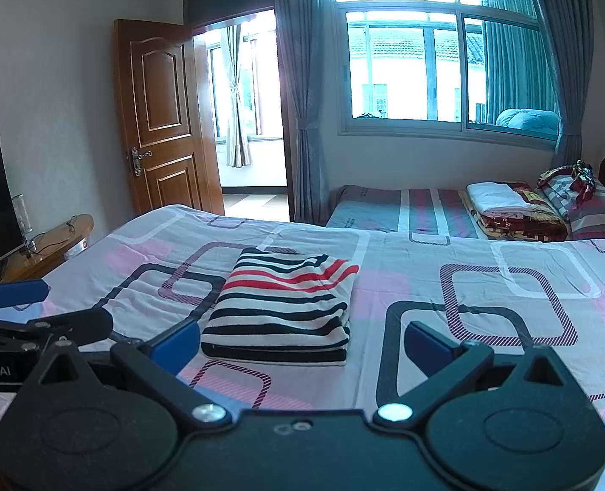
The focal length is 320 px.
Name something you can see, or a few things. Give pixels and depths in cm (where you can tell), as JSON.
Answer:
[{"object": "wooden stand", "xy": [49, 245], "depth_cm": 118.1}, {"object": "pillow", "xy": [588, 207]}, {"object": "open wooden door", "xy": [163, 118], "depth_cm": 201.6}, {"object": "curtained window", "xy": [439, 67]}]

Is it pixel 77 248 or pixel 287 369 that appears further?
pixel 77 248

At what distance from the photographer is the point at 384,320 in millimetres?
501

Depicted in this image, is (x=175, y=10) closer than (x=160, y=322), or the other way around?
(x=160, y=322)

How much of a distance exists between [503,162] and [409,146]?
69.9cm

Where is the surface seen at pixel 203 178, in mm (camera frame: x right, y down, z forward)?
(-836, -566, 2544)

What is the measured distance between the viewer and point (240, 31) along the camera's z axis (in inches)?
130.46

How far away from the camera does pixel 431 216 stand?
165.1cm

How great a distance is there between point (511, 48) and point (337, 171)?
2.537m

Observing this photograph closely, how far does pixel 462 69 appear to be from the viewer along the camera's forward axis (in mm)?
1716

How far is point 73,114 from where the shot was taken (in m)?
1.417

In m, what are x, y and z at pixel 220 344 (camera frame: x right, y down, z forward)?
(-0.121, 0.146, 0.441)

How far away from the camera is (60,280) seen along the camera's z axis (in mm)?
606

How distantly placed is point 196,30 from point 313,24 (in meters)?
1.074

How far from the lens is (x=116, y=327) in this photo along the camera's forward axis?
0.514 metres

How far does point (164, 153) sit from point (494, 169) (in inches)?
92.95

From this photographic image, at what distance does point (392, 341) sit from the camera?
1.492ft

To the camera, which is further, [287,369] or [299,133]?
[299,133]
